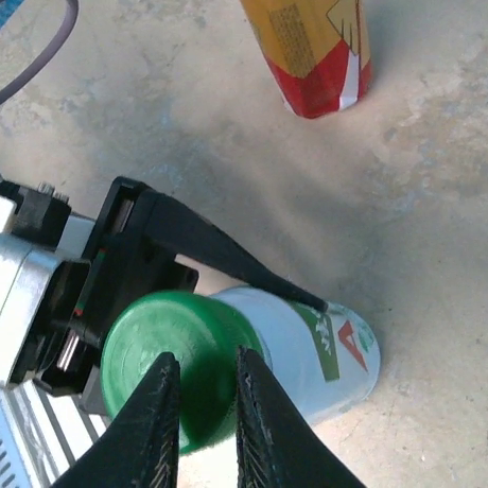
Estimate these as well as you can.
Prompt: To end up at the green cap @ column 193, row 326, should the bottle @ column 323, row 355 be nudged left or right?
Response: left

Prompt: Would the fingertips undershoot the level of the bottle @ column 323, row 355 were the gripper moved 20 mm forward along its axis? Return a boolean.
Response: true

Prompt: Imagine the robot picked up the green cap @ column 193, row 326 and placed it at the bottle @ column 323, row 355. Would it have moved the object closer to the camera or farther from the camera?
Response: farther

